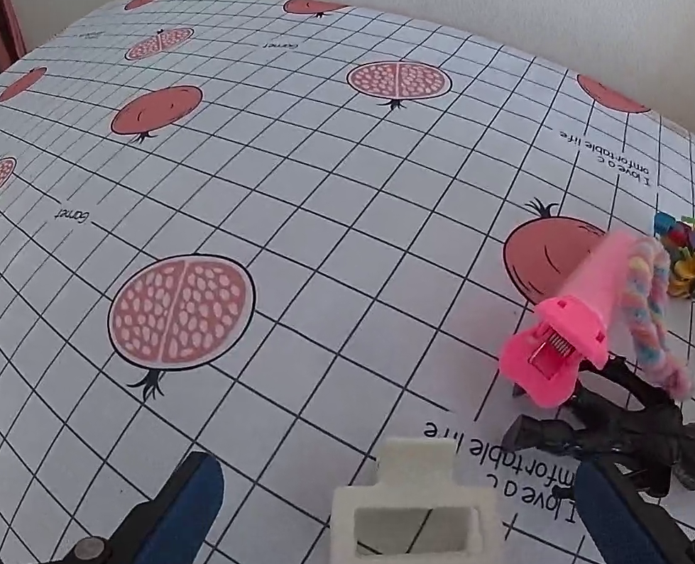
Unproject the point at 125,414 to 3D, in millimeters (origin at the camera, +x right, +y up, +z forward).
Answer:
(-95, -52, 161)

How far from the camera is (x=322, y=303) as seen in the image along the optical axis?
0.185m

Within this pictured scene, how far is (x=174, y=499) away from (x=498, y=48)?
377 millimetres

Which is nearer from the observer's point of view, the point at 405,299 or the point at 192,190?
the point at 405,299

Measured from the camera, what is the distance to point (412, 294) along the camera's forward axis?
0.185 meters

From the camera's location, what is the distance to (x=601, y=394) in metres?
0.153

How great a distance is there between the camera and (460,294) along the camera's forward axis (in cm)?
18.4

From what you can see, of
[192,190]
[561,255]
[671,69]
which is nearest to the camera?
[561,255]

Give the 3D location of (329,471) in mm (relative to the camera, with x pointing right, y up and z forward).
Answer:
(-8, -67, 146)

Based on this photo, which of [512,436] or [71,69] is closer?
[512,436]

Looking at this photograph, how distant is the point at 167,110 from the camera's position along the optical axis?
28.2cm

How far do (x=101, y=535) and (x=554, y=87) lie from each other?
1.264ft

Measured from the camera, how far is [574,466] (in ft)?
0.454

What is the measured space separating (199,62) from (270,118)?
129 mm

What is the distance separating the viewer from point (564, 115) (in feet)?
0.852

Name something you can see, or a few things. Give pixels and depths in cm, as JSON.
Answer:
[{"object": "counter", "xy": [256, 167], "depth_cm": 23.6}, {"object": "white clip", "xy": [416, 533], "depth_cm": 12.6}]

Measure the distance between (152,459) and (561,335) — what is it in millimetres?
159

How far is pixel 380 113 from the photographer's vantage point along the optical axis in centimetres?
26.0
